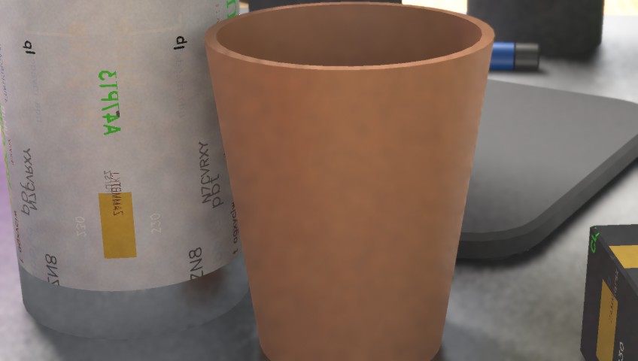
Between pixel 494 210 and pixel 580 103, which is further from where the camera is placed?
pixel 580 103

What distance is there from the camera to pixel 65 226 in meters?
0.293

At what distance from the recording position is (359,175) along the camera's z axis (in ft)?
0.823

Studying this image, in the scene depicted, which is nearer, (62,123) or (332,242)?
(332,242)

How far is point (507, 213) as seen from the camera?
1.169 feet

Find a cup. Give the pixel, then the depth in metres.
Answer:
[350, 169], 0.250 metres

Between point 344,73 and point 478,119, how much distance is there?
0.148ft

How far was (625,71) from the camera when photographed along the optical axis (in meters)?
0.552

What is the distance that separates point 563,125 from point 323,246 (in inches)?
8.22

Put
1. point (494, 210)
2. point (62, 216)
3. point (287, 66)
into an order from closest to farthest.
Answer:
point (287, 66)
point (62, 216)
point (494, 210)

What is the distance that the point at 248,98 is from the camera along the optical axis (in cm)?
25.2

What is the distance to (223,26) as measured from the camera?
0.279 meters

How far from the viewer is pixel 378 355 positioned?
0.906ft

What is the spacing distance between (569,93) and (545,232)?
0.142m

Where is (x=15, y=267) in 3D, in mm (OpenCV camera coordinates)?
(-97, 28, 347)

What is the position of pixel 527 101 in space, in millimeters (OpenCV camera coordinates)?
(90, -34, 472)

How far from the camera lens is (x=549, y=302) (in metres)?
0.319

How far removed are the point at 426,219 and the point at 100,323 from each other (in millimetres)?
99
